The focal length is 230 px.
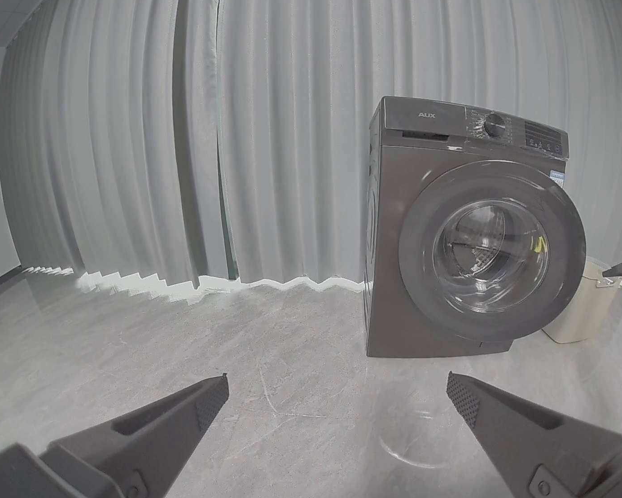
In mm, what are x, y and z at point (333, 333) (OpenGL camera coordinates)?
(90, -356, -936)

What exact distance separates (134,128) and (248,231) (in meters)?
0.814

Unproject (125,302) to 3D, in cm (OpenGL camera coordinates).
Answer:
(-114.0, -31.2, -120.1)

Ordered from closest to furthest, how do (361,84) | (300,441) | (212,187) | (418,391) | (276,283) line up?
(300,441) < (418,391) < (361,84) < (212,187) < (276,283)

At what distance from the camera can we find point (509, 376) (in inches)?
23.28

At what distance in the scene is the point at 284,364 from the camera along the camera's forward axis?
79.3 cm

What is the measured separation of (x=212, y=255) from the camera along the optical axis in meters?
1.308

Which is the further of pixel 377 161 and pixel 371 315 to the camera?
pixel 371 315

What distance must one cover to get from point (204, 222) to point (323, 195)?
658 millimetres

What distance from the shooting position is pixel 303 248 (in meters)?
1.281

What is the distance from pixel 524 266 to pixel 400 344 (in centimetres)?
49.5

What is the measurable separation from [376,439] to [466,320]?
47.2 centimetres

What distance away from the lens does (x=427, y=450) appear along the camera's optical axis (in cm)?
43.9

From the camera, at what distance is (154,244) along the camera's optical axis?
47.00 inches

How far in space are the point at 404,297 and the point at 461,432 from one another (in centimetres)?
44.7

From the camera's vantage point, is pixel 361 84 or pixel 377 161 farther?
pixel 361 84

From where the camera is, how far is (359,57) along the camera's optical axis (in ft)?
2.808

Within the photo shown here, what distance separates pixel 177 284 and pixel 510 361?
1.683m

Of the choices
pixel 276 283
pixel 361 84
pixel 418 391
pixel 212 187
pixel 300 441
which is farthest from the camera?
pixel 276 283

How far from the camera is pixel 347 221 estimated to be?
116.8 cm

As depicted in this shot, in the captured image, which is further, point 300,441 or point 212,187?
point 212,187

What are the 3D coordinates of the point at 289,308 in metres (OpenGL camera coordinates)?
(-0.108, -0.295, -1.131)

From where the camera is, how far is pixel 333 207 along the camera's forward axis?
1177 mm
